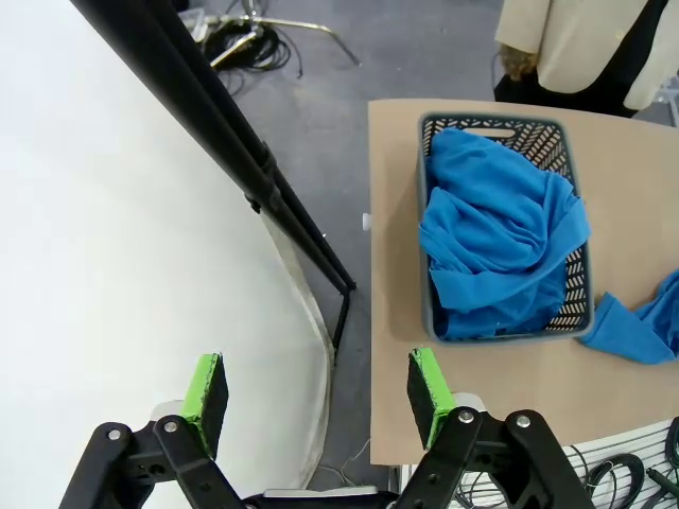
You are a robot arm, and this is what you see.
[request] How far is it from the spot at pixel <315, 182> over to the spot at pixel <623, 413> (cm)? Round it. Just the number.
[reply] 132
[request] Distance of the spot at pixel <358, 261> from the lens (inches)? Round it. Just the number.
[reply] 58
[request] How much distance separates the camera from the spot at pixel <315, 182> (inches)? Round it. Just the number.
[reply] 61
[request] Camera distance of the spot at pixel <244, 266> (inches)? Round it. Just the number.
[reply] 39
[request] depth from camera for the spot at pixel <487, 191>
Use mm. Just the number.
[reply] 409
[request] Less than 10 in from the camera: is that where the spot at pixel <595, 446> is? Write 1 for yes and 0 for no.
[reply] 0
